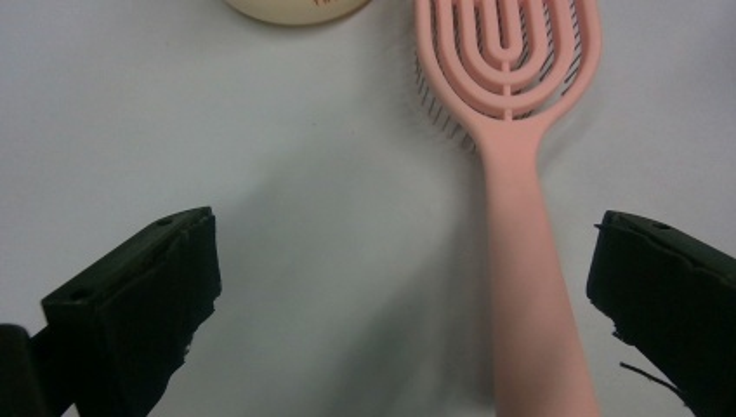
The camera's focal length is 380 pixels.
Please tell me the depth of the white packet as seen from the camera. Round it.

not found

